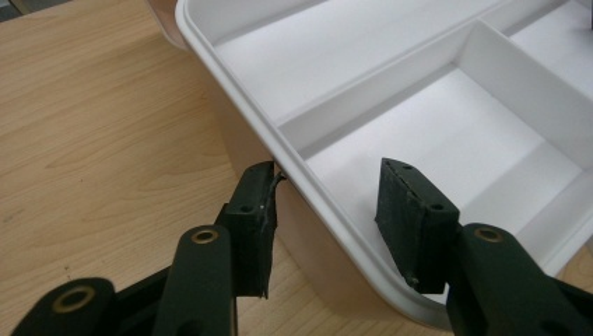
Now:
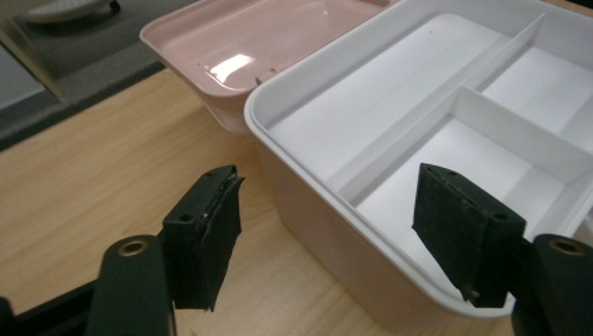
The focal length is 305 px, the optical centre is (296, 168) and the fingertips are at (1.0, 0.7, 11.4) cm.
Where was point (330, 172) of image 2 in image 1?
[282, 113]
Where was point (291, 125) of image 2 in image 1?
[245, 46]
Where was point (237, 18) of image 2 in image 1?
out of view
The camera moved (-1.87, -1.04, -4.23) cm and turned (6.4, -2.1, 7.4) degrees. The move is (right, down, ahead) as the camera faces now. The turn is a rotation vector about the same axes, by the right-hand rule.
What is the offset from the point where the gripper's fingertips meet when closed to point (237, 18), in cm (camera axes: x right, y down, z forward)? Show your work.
Same point in image 1: out of view, so can't triangulate
Depth by eye ≈ 30.2 cm
Right of the camera ≈ -6.0 cm
Down from the camera ≈ -14.9 cm
From the fingertips = (right, down, depth) − fingertips = (-6.0, -14.9, 30.2) − (1.0, 0.7, 11.4) = (-7.0, -15.6, 18.8) cm
Between the fingers? no
